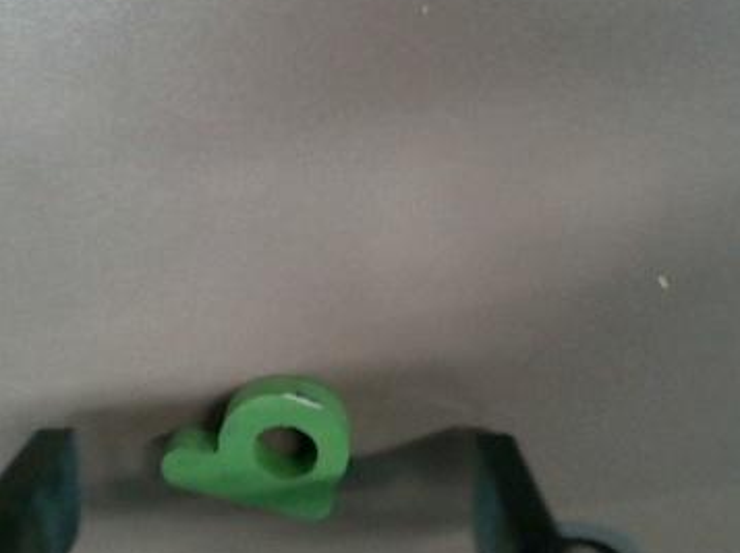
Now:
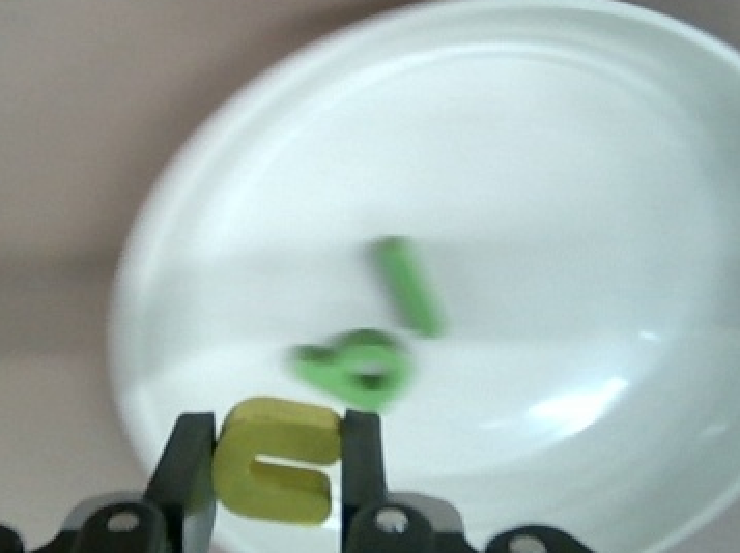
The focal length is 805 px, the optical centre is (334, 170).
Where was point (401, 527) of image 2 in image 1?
on the gripper
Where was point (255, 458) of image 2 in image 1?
moved
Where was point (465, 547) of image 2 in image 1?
on the gripper
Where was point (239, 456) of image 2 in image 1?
moved
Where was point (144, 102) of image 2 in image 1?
out of view
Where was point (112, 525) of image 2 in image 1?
on the gripper
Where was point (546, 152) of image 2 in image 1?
out of view
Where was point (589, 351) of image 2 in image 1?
out of view
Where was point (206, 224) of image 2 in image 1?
out of view
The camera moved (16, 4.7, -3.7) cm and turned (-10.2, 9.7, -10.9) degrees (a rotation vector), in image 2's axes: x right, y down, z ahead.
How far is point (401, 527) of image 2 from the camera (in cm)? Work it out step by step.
In image 1: it moves with the camera, so can't triangulate
Estimated depth ≈ 11.6 cm
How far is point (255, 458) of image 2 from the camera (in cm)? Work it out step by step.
In image 1: it moved, so can't triangulate
Estimated depth ≈ 15.0 cm
